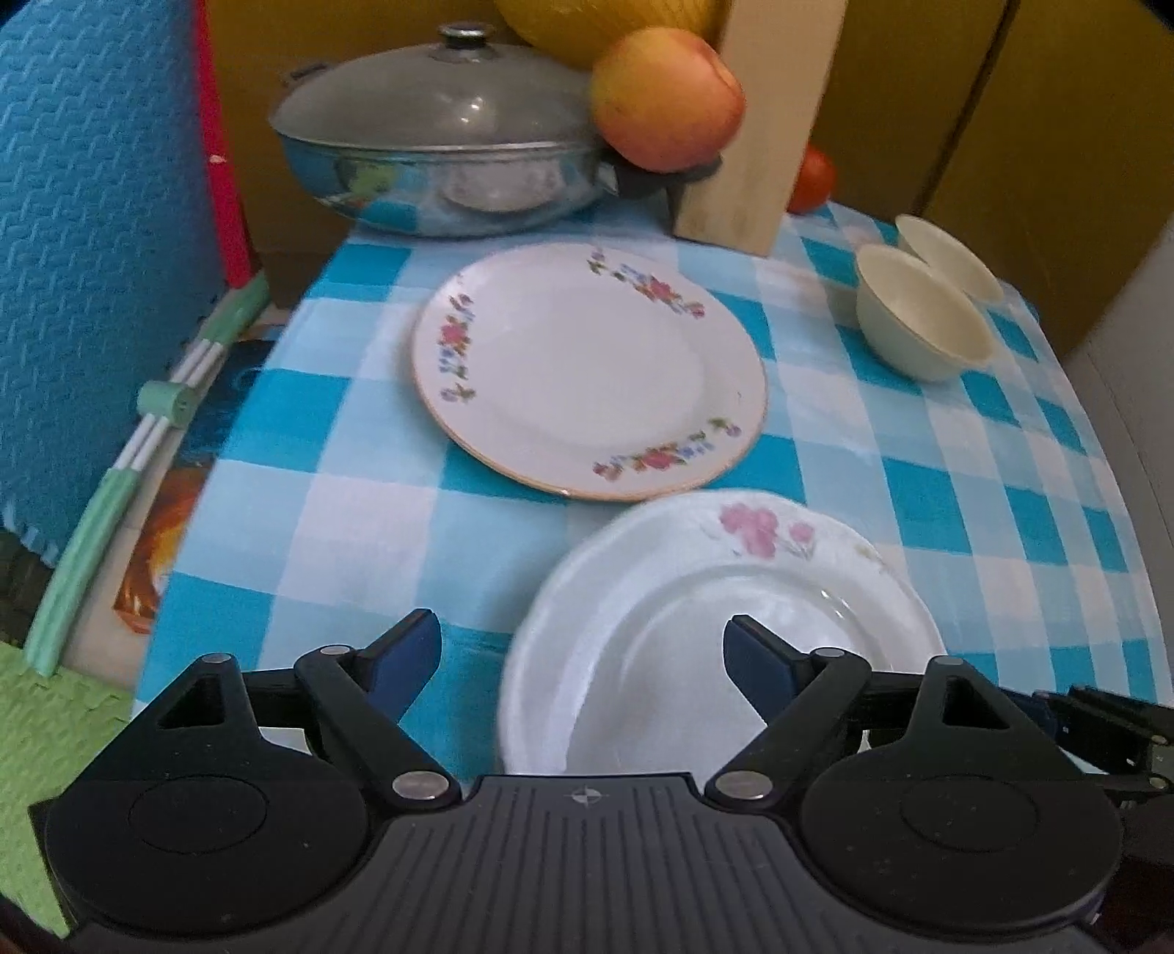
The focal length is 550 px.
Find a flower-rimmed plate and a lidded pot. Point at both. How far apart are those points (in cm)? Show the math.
Flower-rimmed plate: at (588, 368), depth ≈ 26.0 cm
Lidded pot: at (441, 169), depth ≈ 23.7 cm
Difference across the image ≈ 12.9 cm
Depth difference = 26.0 − 23.7 = 2.3 cm
Straight-line distance = √(difference across the image² + depth difference²) = √(12.9² + 2.3²) = 13.1 cm
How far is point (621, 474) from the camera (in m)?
0.221
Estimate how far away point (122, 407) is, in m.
0.479
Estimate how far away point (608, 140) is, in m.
0.241
